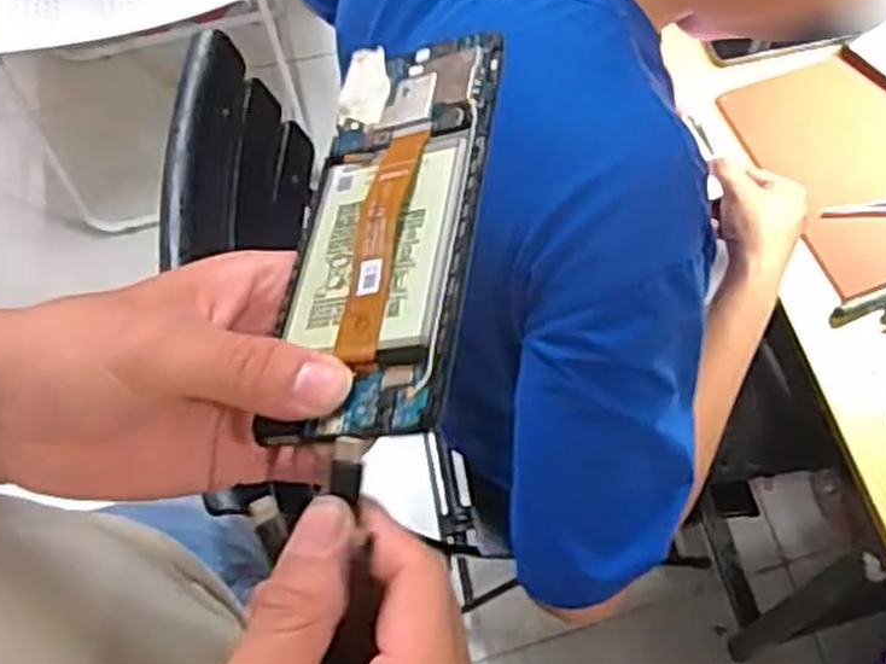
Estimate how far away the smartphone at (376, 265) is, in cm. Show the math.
Opposite edges: (433, 44), (343, 441)
Actual size parallel to the image plane ~ 14.3 cm
Apparent size = sqrt((433 - 343)**2 + (441 - 44)**2) = 407 px
Focal length ~ 910 px
Depth = focal length * actual size / apparent size = 910 * 14.3 / 407 = 32.0 cm
